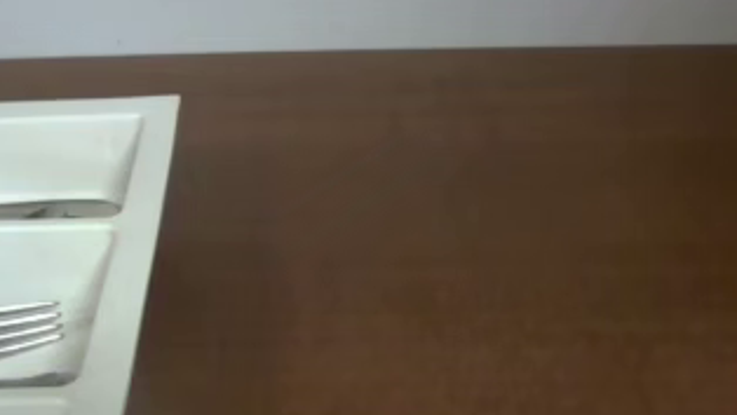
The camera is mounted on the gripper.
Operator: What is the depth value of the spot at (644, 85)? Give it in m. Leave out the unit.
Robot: 0.577
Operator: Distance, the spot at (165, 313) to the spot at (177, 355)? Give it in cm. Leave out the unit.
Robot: 2.9
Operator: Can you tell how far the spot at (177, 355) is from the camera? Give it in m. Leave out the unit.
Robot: 0.328
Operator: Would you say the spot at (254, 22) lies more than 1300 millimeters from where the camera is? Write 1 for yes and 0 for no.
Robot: 0
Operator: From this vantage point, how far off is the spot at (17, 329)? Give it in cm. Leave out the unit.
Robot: 32.3
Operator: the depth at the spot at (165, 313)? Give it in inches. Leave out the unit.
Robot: 13.8
